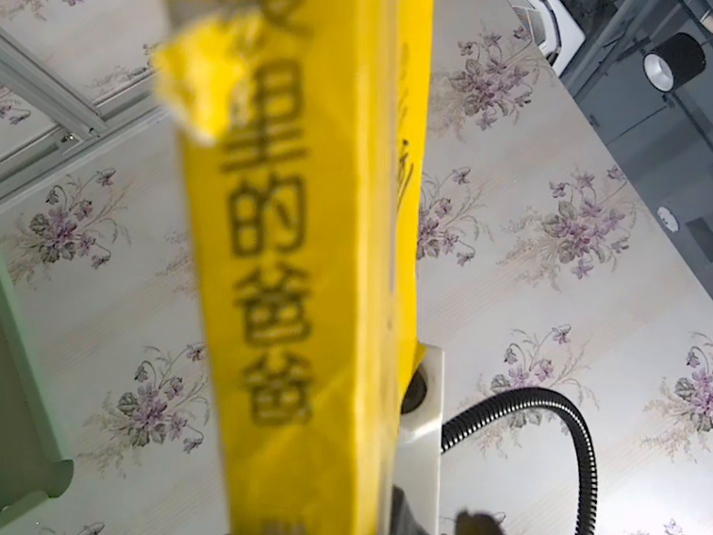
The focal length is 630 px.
Q1. i need the depth for the spot at pixel 96,147
Reply in plain English.
A1. Approximately 80.3 cm.

Q2. Kindly provide the distance between the spot at pixel 621,237 and the spot at pixel 96,147. Reply in plain English.
A2. I get 66.7 cm.

Q3. Quick sanity check: the spot at pixel 558,167 more than 100 cm out from the camera?
A3. No.

